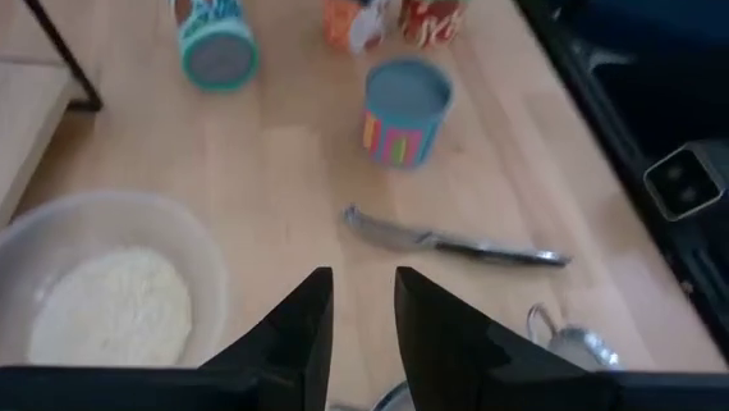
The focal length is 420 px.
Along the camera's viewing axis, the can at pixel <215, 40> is 322 millimeters out.
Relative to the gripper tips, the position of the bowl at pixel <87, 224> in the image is higher.
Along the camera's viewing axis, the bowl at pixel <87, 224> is 268 millimeters out.
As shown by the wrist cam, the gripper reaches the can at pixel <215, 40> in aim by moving up.
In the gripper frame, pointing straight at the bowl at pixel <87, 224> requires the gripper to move down.
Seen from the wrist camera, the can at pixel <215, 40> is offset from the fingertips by 96 millimeters to the left.
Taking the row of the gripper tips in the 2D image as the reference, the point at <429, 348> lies below it.
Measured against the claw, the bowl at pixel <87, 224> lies left.
